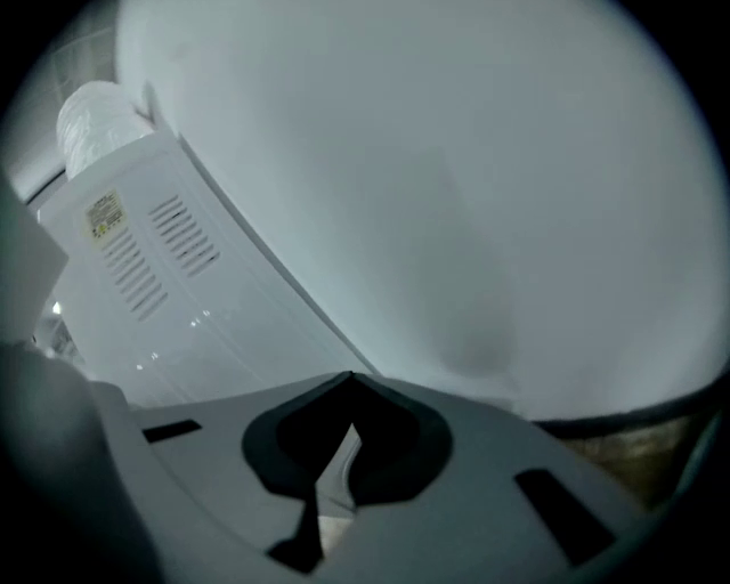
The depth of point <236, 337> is 17.3 cm.
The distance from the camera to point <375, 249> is 12.1 cm.
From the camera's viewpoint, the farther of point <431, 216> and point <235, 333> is point <235, 333>.
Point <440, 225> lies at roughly 8.7 cm from the camera.
